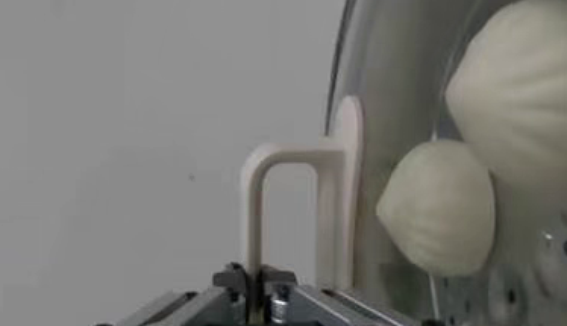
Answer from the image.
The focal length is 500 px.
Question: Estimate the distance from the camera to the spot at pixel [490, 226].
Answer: 0.267 m

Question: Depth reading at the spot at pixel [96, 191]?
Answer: 0.496 m

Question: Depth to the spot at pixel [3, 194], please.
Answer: 0.482 m

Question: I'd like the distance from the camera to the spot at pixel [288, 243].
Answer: 0.540 m

